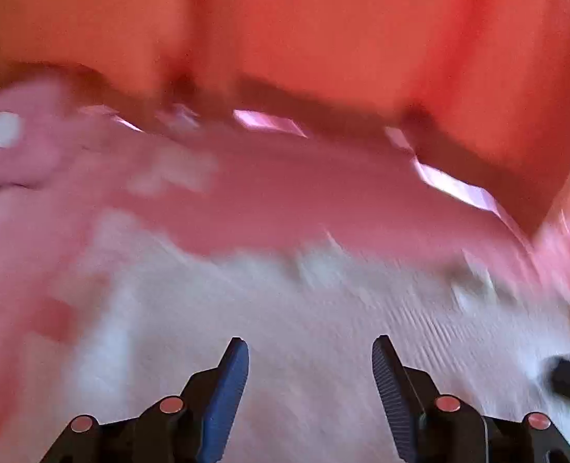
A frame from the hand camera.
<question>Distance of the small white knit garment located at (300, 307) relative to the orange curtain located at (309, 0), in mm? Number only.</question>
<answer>341</answer>
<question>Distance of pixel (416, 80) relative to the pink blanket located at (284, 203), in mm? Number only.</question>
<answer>264</answer>
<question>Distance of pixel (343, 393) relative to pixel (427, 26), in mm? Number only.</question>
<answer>419</answer>
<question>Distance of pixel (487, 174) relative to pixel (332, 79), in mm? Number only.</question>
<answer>280</answer>
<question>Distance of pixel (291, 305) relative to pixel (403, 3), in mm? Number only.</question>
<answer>373</answer>
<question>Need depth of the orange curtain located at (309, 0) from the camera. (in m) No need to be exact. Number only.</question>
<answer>0.31</answer>
